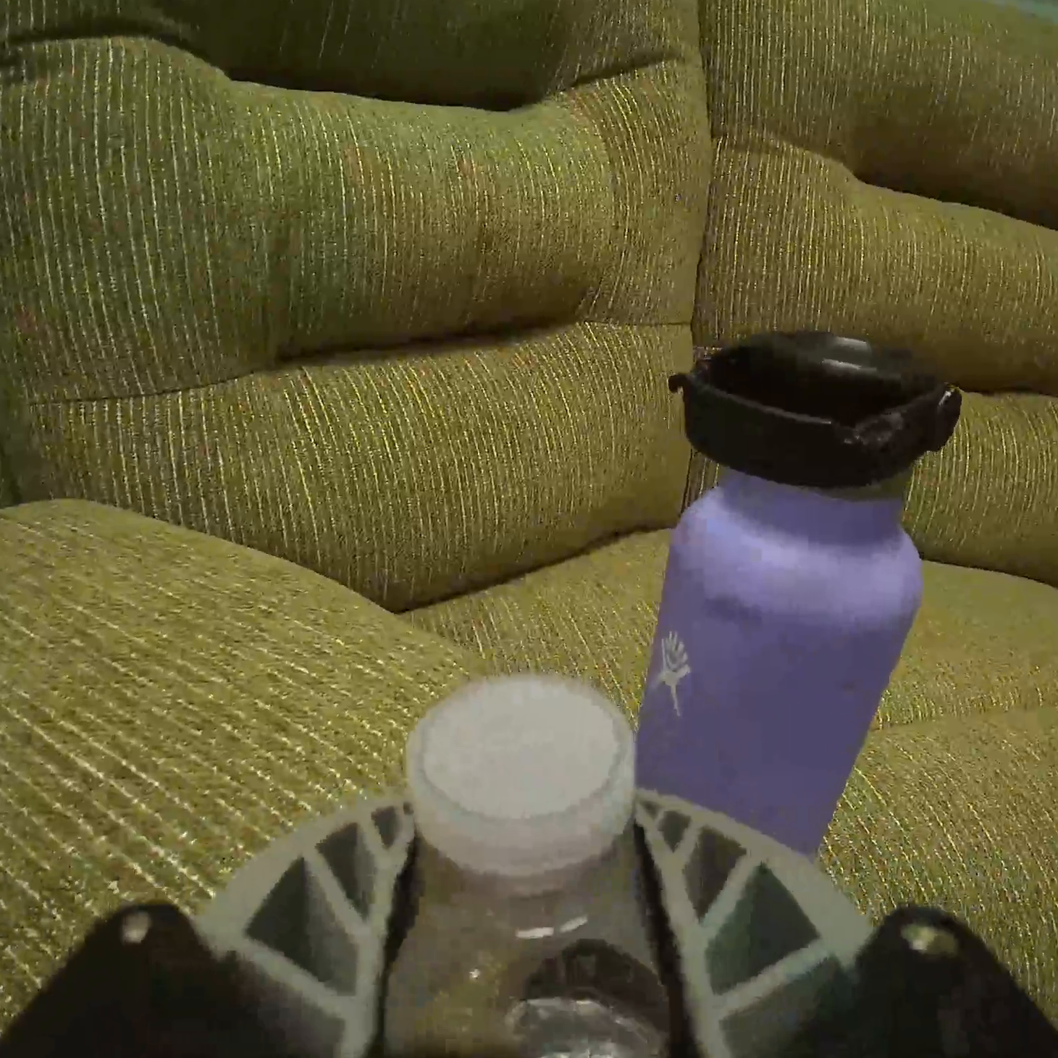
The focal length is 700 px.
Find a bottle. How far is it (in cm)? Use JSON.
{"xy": [789, 601], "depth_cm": 17.7}
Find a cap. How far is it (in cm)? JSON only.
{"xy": [518, 766], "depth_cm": 10.0}
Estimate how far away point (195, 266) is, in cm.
42.1
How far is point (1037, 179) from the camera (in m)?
0.701
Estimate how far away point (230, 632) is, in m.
0.277
